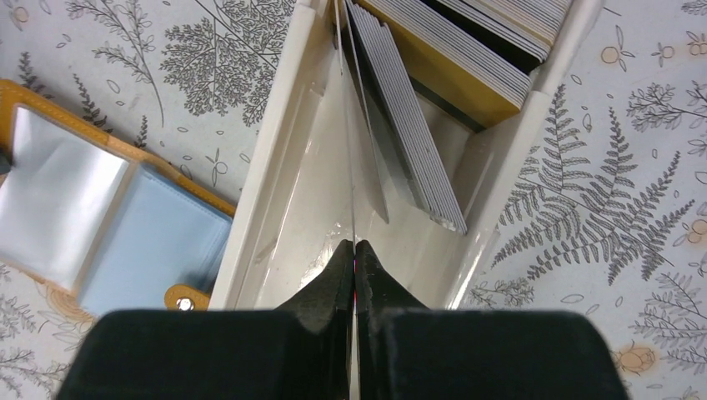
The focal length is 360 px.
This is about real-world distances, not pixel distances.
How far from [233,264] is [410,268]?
0.098 m

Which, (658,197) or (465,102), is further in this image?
(658,197)

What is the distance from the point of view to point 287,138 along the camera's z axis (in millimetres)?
150

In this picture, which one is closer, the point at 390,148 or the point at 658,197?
the point at 390,148

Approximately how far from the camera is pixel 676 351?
208 millimetres

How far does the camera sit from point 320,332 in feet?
0.137

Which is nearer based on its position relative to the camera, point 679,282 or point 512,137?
point 512,137

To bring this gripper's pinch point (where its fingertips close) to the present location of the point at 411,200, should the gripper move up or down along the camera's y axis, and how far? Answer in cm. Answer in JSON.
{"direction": "up", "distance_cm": 2.0}

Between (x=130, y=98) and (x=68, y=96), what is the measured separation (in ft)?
0.117

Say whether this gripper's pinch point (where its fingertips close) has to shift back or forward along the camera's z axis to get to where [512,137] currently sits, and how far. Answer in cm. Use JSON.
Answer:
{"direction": "back", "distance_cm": 1.8}

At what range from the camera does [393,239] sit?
0.650 feet

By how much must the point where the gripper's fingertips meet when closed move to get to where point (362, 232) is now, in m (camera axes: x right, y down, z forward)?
(0.004, -0.003, 0.049)

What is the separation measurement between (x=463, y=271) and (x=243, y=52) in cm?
15.4

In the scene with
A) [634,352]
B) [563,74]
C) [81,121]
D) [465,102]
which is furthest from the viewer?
[634,352]

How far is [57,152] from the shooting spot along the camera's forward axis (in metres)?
0.194

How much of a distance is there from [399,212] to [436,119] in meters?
0.052

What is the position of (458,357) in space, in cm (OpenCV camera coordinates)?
(0.9, 1.3, 3.1)

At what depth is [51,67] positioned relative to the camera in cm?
19.5

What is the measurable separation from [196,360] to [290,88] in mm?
114

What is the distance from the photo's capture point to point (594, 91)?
0.183m

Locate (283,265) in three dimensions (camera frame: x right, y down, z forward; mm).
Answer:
(-42, 35, 206)

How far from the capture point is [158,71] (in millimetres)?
193

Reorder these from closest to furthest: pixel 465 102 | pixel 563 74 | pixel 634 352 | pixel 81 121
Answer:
pixel 563 74, pixel 465 102, pixel 81 121, pixel 634 352

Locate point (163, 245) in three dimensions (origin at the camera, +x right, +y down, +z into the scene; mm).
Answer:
(-109, 23, 202)

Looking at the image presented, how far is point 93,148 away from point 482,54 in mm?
197

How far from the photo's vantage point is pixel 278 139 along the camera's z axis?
136 millimetres

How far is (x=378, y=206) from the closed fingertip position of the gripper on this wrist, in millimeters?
49
